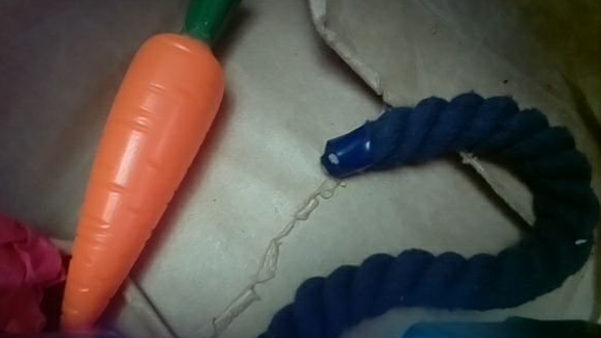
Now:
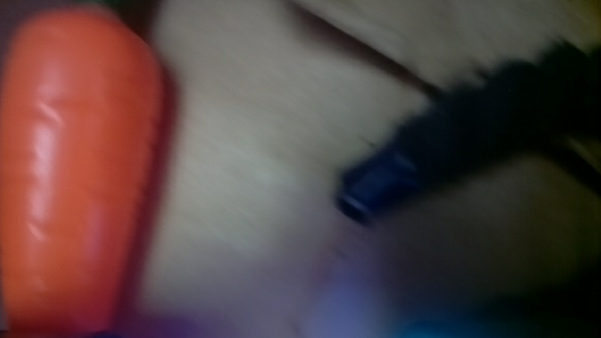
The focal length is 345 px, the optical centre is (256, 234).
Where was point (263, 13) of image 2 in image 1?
[301, 44]
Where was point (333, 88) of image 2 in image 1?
[334, 97]
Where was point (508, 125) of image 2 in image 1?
[429, 128]
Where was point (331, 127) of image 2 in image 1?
[327, 119]
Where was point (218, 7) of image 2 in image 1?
[275, 34]
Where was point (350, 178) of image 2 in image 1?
[332, 143]
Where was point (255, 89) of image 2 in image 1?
[286, 86]
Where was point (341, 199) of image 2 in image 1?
[324, 157]
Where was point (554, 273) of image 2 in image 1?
[456, 245]
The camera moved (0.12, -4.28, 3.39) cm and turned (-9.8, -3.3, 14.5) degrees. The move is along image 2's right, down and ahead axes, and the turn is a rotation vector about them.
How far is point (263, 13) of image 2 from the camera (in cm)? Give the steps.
Match in image 1: (301, 44)
Lens distortion: too large to triangulate
Depth by eye ≈ 7.8 cm
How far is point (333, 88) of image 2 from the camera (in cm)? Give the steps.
Match in image 1: (334, 97)
Lens distortion: small
Without the rotation = (334, 97) rotated by (9.8, 3.3, -14.5) degrees = (314, 1)
Parallax in y = 1 − 88 = -87 px
Pixels from centre = 1 − 234 = -233 px
Depth = (focal length × move down − pixels from centre × move ahead) ÷ parallax = (345 × (-4.28) − (-233) × 3.39) ÷ (-87) = (-1476.6 − (-789.87)) ÷ (-87) = -686.73 ÷ (-87) = 7.9 cm
